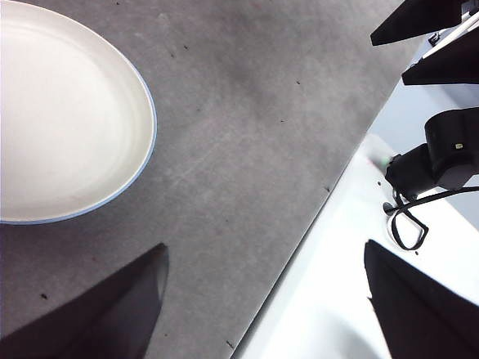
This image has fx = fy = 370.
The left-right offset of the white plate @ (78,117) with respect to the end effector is 17 cm left.
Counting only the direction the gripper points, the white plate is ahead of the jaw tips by 22 cm.
